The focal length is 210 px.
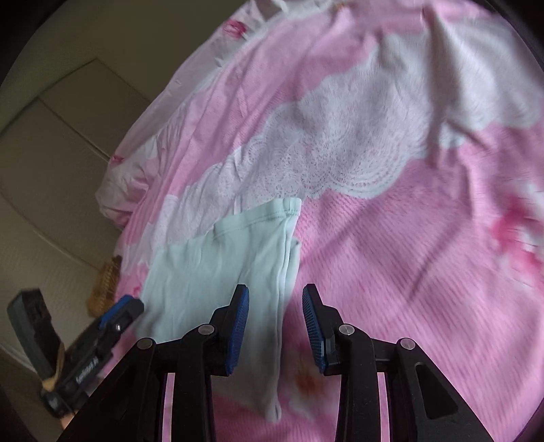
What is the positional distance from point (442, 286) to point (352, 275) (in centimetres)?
6.0

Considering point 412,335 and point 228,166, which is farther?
point 228,166

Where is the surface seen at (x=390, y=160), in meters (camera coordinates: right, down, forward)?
(0.084, -0.054, 0.130)

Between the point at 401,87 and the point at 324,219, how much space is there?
5.26 inches

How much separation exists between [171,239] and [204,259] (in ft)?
0.529

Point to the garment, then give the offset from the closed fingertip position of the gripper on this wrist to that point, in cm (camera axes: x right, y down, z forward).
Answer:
[221,272], offset (-5.8, 0.4, 8.6)

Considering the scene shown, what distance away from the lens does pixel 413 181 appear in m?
0.115

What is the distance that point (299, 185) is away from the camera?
0.622ft

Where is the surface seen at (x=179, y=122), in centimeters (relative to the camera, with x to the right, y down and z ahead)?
(-22.7, -26.6, 41.0)

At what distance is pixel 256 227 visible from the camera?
19.9cm

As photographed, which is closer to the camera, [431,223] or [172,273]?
[431,223]

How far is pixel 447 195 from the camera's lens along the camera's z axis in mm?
94

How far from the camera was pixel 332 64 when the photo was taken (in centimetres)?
15.9

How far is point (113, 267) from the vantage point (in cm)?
57.8

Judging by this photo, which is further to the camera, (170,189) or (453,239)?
(170,189)

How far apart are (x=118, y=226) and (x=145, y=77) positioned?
6.240ft

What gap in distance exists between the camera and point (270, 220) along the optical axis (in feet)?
0.618

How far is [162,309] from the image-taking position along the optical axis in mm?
258
